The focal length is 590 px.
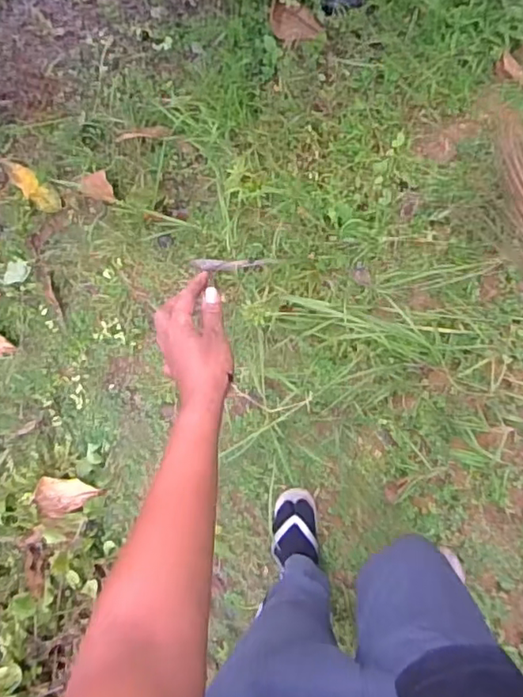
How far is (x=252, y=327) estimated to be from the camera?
4.370 feet

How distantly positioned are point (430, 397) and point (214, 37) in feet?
3.540

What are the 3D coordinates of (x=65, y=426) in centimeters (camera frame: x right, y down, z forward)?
(-50.8, 20.0, 153.0)

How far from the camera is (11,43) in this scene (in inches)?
71.35

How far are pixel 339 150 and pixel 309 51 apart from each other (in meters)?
0.275

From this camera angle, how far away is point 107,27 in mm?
1713

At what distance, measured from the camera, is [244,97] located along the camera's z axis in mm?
1448

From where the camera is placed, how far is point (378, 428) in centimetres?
123.0

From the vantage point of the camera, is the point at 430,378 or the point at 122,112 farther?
the point at 122,112

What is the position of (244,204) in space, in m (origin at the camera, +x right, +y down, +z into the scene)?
(-0.039, -0.343, 1.400)

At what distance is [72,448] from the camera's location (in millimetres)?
1517

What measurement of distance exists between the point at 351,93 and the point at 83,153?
712 mm

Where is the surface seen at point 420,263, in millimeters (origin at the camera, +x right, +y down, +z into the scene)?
(333, -177, 1231)

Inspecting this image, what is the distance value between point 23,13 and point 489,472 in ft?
6.204

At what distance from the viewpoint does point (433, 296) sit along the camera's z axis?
1.228m

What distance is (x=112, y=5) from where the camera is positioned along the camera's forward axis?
173.1cm

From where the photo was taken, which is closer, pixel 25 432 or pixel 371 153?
pixel 371 153

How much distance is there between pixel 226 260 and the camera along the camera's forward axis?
141.2 centimetres

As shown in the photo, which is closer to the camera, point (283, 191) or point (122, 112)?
point (283, 191)

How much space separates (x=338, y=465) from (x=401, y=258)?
0.463m

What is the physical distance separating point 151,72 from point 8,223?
0.564m

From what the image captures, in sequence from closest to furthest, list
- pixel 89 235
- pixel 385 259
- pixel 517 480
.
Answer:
pixel 517 480 → pixel 385 259 → pixel 89 235

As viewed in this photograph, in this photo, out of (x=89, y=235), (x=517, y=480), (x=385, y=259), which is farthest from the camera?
(x=89, y=235)
